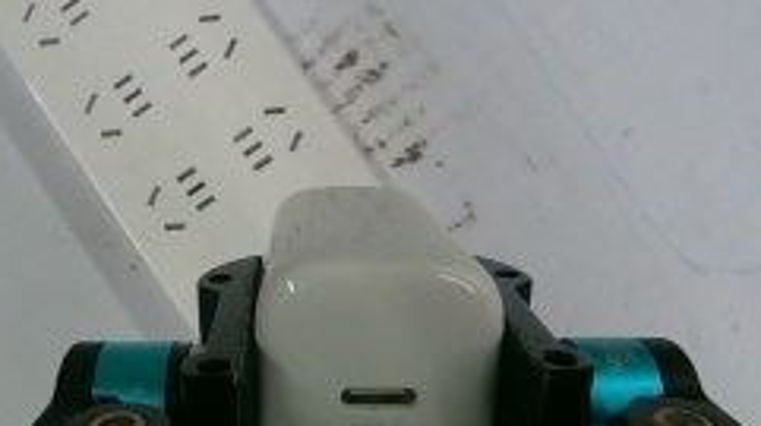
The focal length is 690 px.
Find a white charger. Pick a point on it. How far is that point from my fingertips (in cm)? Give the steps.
Where the fingertips would meet: pixel (340, 316), depth ≈ 11.2 cm
White charger: pixel (377, 313), depth ≈ 8.4 cm
Ahead = object depth − fingertip depth = 8.4 − 11.2 = -2.8 cm
Right of the fingertips ≈ 0.2 cm
Down from the fingertips ≈ -0.2 cm
Total distance = √(ahead² + right² + down²) = √((-2.8)² + 0.2² + (-0.2)²) = 2.8 cm
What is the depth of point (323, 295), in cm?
8.4
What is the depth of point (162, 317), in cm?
28.1
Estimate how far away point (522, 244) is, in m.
0.271
